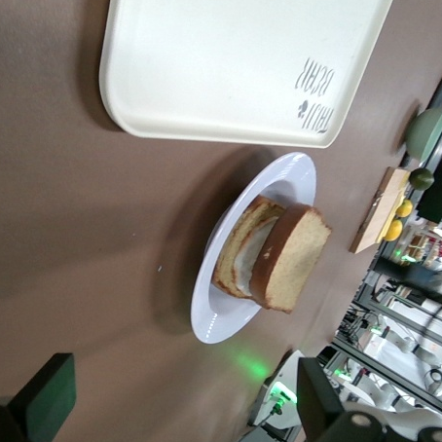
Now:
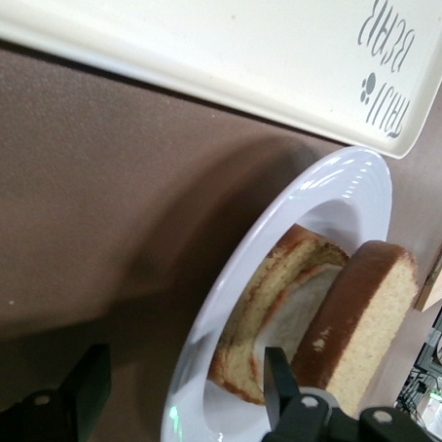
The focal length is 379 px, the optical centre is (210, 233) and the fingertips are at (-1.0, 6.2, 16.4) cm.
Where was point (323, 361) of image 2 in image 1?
[268, 263]
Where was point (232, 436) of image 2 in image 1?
[222, 315]
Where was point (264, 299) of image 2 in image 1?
[240, 235]
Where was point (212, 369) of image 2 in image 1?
[213, 273]
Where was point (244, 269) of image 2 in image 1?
[232, 219]
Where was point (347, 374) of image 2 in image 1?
[282, 272]
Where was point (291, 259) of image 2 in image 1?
[255, 214]
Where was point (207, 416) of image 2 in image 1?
[210, 302]
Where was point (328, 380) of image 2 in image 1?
[270, 273]
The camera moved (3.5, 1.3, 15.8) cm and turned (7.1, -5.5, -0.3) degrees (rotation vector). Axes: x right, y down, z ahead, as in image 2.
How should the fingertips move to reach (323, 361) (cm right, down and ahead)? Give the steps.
In image 1: (268, 263)
Lens distortion: small
Without the rotation = (268, 263) rotated by (-7.1, 5.5, 0.3) degrees = (307, 313)
Shift in y = 313 - 361 = -48 px
Pixels from centre = 313 - 233 = 80 px
Depth = (focal length * move down - pixels from centre * move ahead) / shift = (379 * 1.3 - 80 * 15.8) / (-48) = (492.7 - 1264) / (-48) = -771.3 / (-48) = 16.1 cm
Right of the camera = (x - centre x) * depth / focal length = (323 - 210) * 16.1 / 379 = 4.8 cm
Down from the camera = (y - centre y) * depth / focal length = (361 - 233) * 16.1 / 379 = 5.4 cm
From the fingertips = (right, down, depth) - fingertips = (4.8, 5.4, 16.1) - (-1.0, 6.2, 16.4) = (5.8, -0.8, -0.3) cm
Would the fingertips close on that exact spot? no
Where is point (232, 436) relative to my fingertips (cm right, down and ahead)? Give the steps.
In image 1: (222, 315)
Lens distortion: small
Without the rotation = (222, 315) rotated by (-7.1, 5.5, 0.3) degrees = (259, 367)
Shift in y = 367 - 436 = -69 px
Pixels from centre = 367 - 233 = 134 px
Depth = (focal length * move down - pixels from centre * move ahead) / shift = (379 * 1.3 - 134 * 15.8) / (-69) = (492.7 - 2117.2) / (-69) = -1624.5 / (-69) = 23.5 cm
Right of the camera: about 1.4 cm
Down from the camera: about 12.7 cm
From the fingertips = (right, down, depth) - fingertips = (1.4, 12.7, 23.5) - (-1.0, 6.2, 16.4) = (2.4, 6.5, 7.1) cm
Would the fingertips close on that exact spot? no
